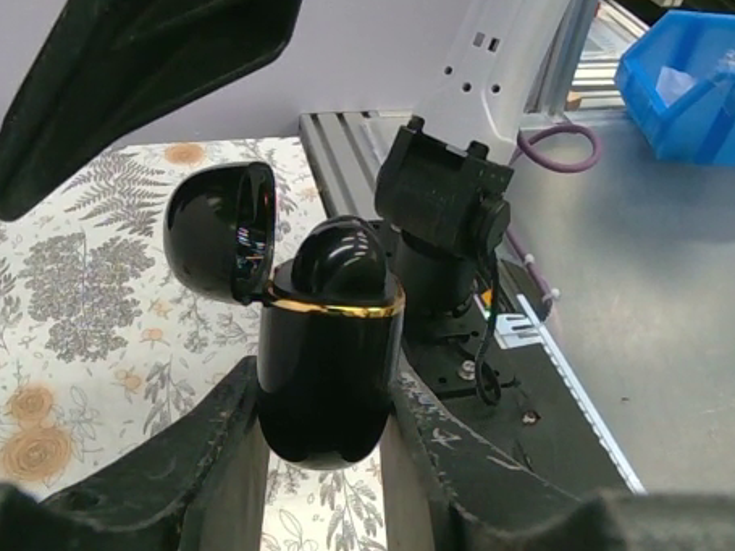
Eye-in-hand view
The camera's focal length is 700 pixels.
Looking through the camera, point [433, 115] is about 0.46 meters away.
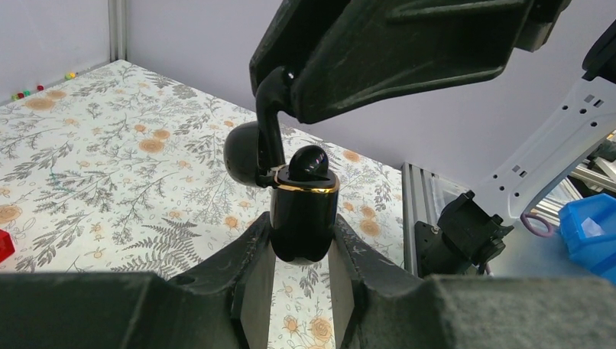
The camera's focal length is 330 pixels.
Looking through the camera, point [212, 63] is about 0.76 meters away.
